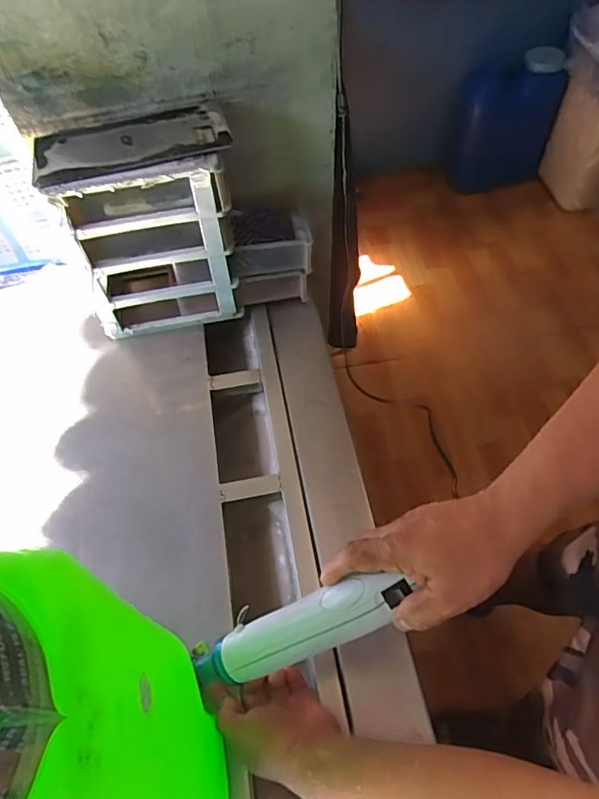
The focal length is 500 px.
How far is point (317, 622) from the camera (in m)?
0.399
